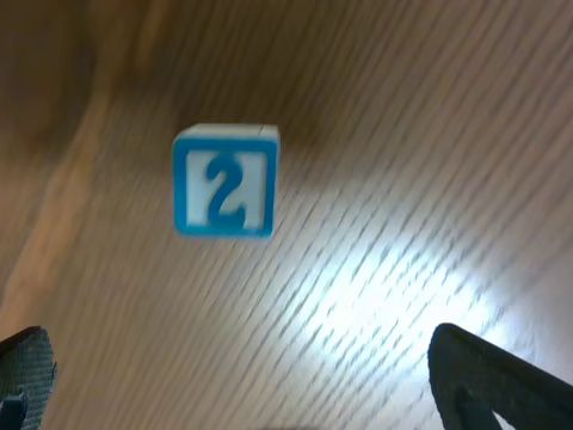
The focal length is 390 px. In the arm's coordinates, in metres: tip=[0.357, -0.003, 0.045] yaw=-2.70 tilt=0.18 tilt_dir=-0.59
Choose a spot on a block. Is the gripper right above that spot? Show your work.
Block: pixel (223, 153)
Going straight down, the gripper lands at: (249, 260)
Offset right in the picture: about -0.006 m
Offset up in the picture: about 0.046 m
Picture right, in the arm's axes = (cos(yaw), sin(yaw)) = (cos(-2.70), sin(-2.70)) = (-0.904, -0.427)
Picture up, in the arm's axes = (-sin(yaw), cos(yaw)) = (0.427, -0.904)
Move = offset right * picture right + offset up * picture up = -0.006 * (-0.904, -0.427) + 0.046 * (0.427, -0.904) = (0.025, -0.039) m
Goal = tip + move = (0.357, -0.003) + (0.025, -0.039) = (0.382, -0.042) m
Distance to move = sqrt(0.025^2 + (-0.039)^2) = 0.046 m
Lined up (within 0.02 m)? 0.046 >= 0.02, so no
